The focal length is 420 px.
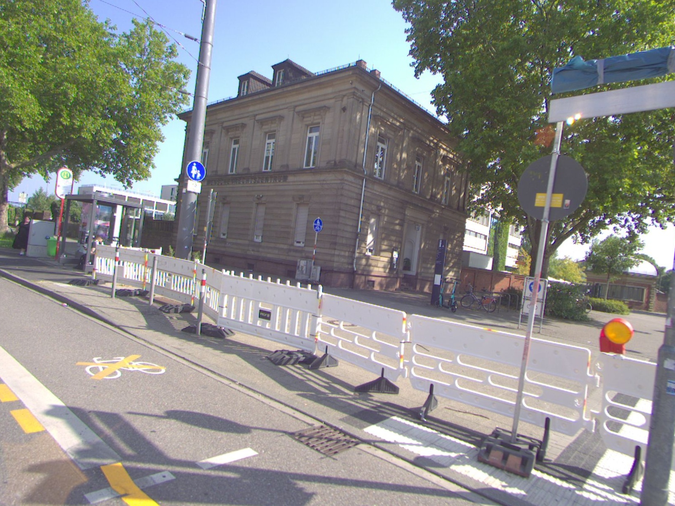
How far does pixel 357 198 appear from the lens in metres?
20.2

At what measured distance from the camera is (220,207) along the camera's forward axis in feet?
86.4

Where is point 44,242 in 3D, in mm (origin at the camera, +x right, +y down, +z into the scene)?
(-12014, -390, 17719)

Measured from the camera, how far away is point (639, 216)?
89.6 feet

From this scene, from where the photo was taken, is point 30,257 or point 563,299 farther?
point 563,299

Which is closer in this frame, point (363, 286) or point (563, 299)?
point (363, 286)

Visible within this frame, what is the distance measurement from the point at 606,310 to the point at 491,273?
30.2 ft

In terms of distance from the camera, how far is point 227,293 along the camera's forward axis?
7.36 meters

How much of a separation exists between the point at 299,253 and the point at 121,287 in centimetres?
997

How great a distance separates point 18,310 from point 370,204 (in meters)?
15.5

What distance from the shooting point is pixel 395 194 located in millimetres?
22322

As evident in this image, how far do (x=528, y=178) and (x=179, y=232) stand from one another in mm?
28520

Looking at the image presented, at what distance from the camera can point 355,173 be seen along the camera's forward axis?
19.6 metres

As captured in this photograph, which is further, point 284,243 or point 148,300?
point 284,243

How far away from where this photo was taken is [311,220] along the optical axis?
2052cm

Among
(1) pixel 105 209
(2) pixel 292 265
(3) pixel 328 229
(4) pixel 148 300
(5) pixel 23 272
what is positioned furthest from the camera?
(2) pixel 292 265

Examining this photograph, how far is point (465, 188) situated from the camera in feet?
93.8

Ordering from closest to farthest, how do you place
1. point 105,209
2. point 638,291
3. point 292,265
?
point 105,209 → point 292,265 → point 638,291

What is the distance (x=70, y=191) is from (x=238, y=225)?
9.02m

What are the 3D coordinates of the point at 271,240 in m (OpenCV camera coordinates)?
(-3.48, -0.62, 22.45)

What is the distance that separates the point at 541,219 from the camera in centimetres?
377

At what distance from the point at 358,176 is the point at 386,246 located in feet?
13.8

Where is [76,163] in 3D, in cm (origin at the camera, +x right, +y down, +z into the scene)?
(-2086, -689, 3450)
